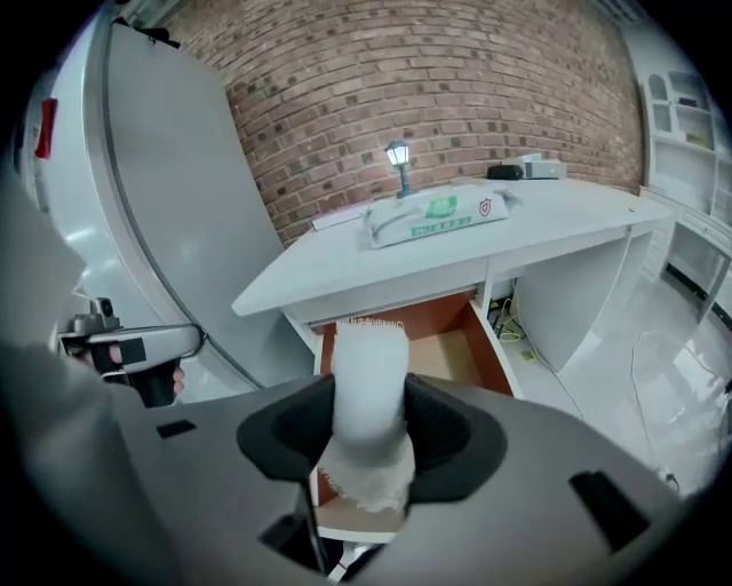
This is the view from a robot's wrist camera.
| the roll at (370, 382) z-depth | 9.3 centimeters. |
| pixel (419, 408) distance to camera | 8.6 centimeters. |
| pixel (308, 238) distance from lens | 36.8 centimeters. |
